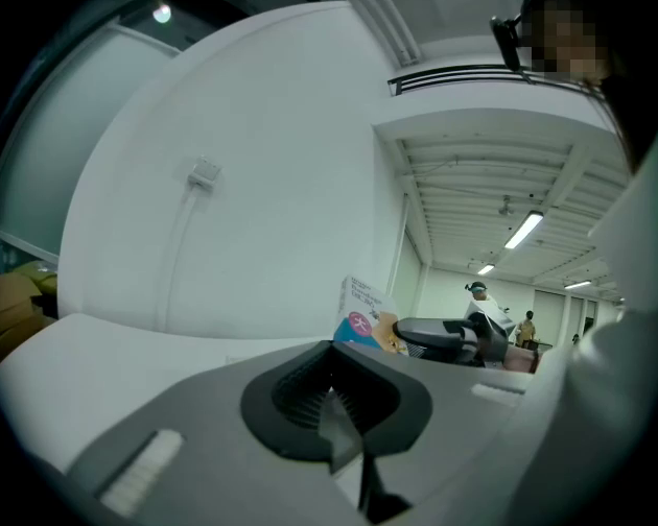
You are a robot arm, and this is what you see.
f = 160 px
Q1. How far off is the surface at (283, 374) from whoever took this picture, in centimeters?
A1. 6.5

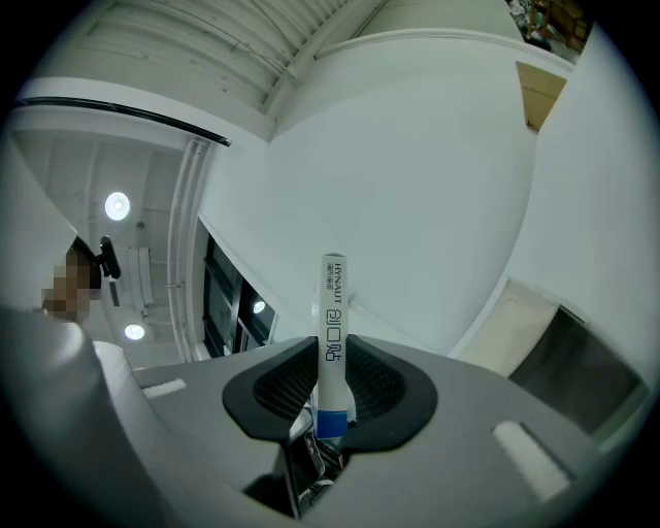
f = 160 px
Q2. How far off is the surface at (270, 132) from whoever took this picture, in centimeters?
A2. 106.2

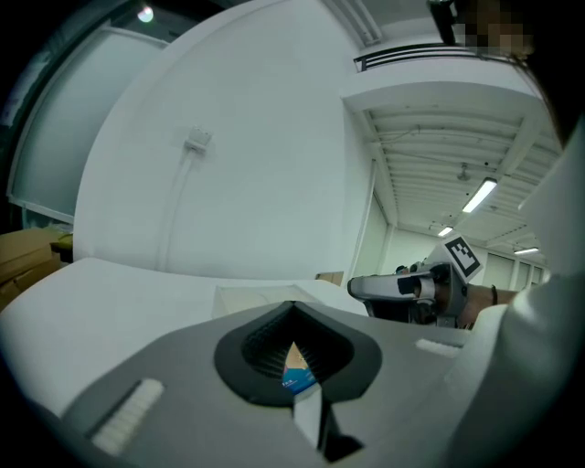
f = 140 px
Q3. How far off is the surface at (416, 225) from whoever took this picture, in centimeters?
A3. 359.5

